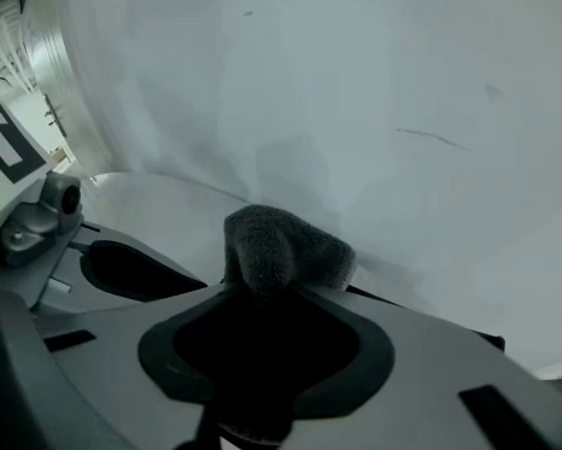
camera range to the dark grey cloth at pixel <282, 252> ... 11 cm
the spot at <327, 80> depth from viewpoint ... 12 cm
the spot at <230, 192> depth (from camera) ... 31 cm
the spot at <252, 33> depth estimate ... 11 cm
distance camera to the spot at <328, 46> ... 10 cm
